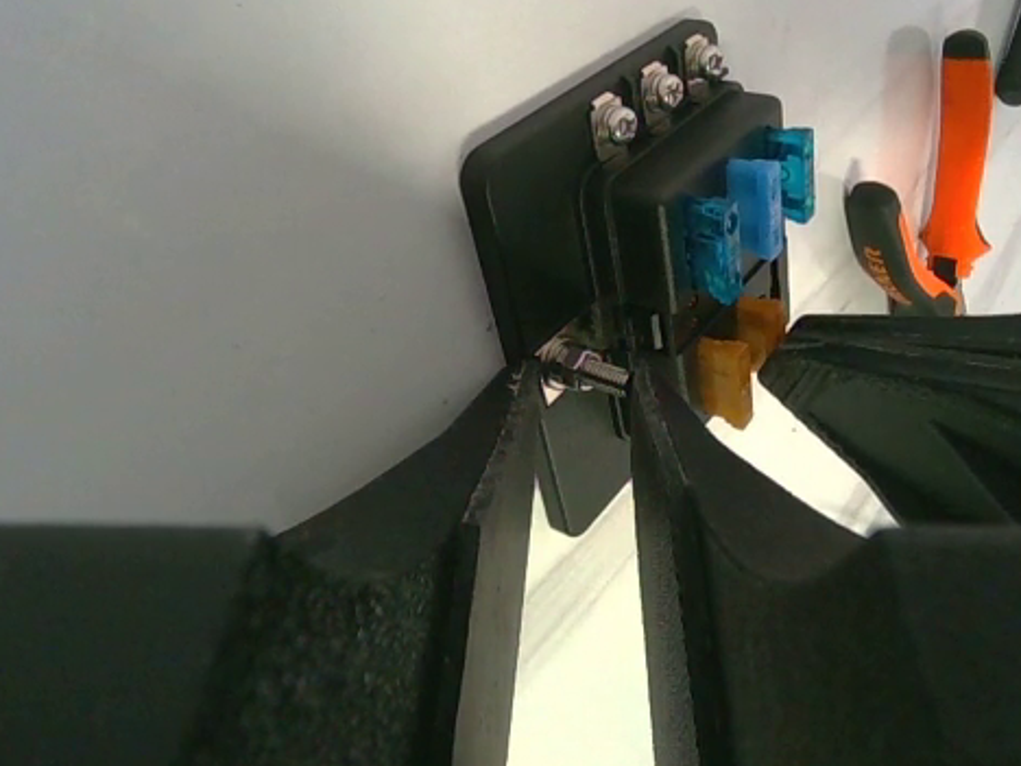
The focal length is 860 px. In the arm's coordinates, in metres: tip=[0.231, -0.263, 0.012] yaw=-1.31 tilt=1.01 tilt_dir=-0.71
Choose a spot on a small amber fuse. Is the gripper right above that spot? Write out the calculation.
Small amber fuse: pixel (760, 315)
Where the gripper would land: (546, 372)
Offset right in the picture ≈ 0.038 m
Offset up in the picture ≈ 0.003 m
Picture right, in the arm's axes = (cos(yaw), sin(yaw)) = (cos(-1.31), sin(-1.31)) = (0.258, -0.966)
Picture up, in the arm's axes = (-sin(yaw), cos(yaw)) = (0.966, 0.258)
Move = offset right × picture right + offset up × picture up = 0.038 × (0.258, -0.966) + 0.003 × (0.966, 0.258) = (0.013, -0.036) m
New position = tip + move = (0.231, -0.263) + (0.013, -0.036) = (0.244, -0.299) m
Distance to move = √(0.013² + (-0.036)²) = 0.038 m
Lined up (within 0.02 m)? 0.038 ≥ 0.02, so no
